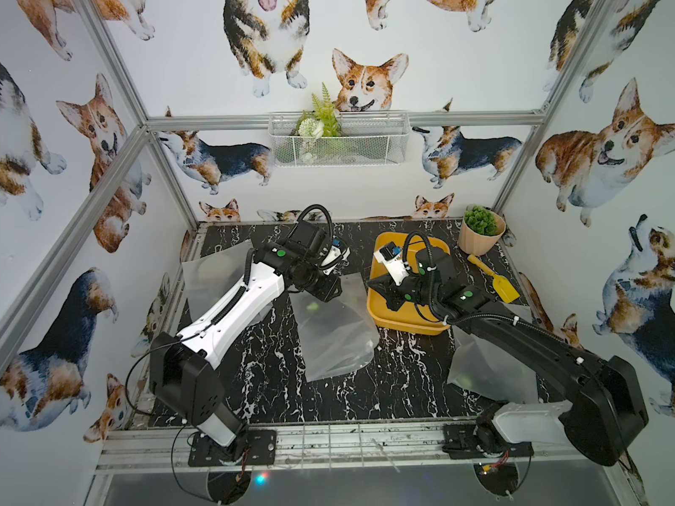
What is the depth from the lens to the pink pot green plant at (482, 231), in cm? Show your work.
Opposite edges: (475, 255), (489, 207)
Physical size ≈ 17.1 cm
Apparent size = √((489 - 475)² + (255 - 207)²) = 50 px
Focal length ≈ 320 px
Depth = focal length · physical size / apparent size = 320 · 17.1 / 50 = 109.4 cm
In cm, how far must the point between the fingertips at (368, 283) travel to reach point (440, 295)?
21.9
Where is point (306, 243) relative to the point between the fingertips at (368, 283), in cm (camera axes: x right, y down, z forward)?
-14.1, -9.8, -17.4
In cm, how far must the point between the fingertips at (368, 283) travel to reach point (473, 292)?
26.6
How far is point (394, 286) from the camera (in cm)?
70.3
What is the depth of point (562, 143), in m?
0.92
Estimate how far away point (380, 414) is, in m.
0.80
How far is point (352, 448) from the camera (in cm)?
75.8
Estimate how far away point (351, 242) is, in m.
1.19
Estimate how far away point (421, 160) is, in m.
1.09
